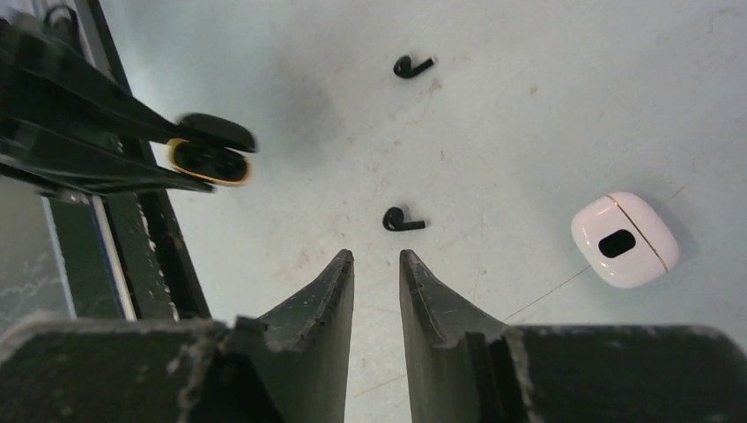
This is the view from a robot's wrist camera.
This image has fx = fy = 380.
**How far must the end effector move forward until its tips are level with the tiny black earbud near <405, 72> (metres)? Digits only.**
0.189

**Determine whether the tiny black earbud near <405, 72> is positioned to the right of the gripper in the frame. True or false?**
True

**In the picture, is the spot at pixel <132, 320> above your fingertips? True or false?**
False

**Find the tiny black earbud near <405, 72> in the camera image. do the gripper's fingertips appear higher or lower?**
Lower

